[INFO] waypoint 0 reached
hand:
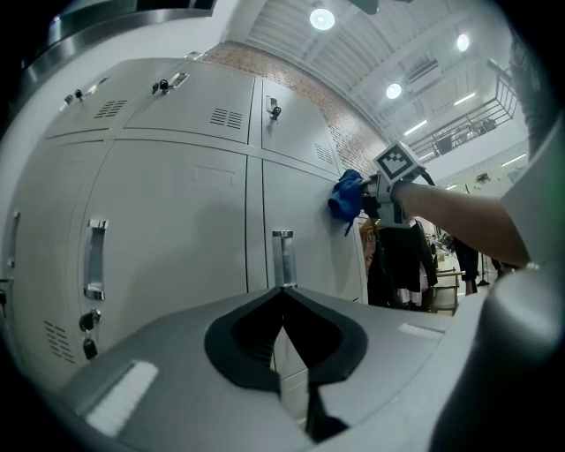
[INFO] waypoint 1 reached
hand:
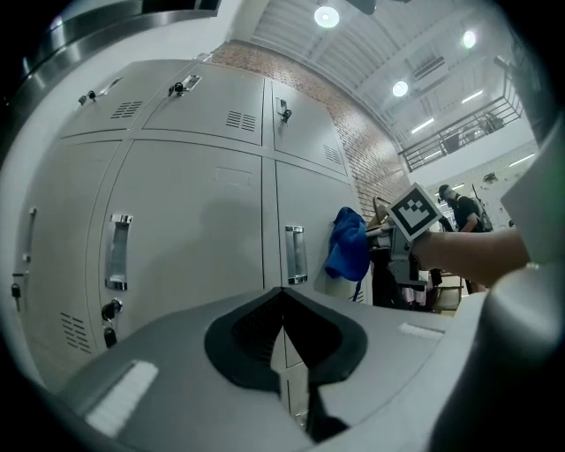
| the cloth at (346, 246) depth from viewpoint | 23 centimeters |
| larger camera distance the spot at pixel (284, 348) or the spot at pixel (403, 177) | the spot at pixel (403, 177) |
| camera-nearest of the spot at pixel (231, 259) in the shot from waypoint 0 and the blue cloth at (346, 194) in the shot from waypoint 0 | the spot at pixel (231, 259) in the shot from waypoint 0 |
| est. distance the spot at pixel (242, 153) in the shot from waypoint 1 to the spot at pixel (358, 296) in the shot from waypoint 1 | 43 centimeters |
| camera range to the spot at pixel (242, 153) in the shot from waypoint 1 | 24 centimeters |
